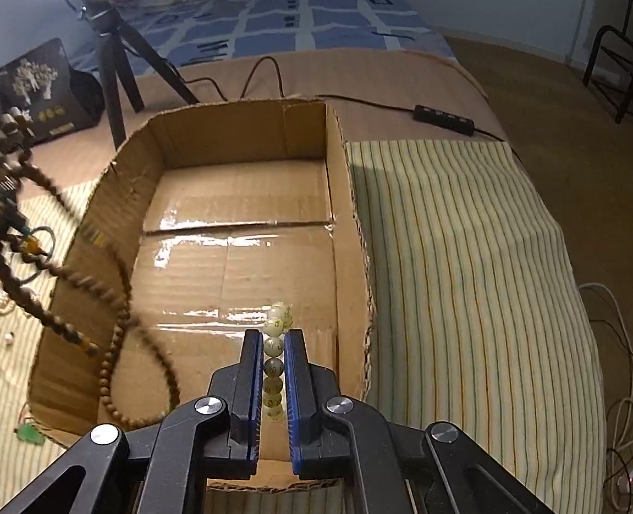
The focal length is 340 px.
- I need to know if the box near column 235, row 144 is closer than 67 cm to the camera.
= Yes.
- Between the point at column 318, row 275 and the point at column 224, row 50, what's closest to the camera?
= point at column 318, row 275
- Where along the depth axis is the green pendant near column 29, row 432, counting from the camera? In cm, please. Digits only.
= 15.9
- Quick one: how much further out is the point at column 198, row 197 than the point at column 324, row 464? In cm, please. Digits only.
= 20.0
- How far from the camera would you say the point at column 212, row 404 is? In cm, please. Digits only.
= 7.6
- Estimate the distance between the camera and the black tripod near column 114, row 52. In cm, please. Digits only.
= 25.3
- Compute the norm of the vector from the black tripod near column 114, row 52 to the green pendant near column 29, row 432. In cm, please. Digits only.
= 36.1
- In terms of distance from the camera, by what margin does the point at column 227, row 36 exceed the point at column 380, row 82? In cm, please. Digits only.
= 17.2
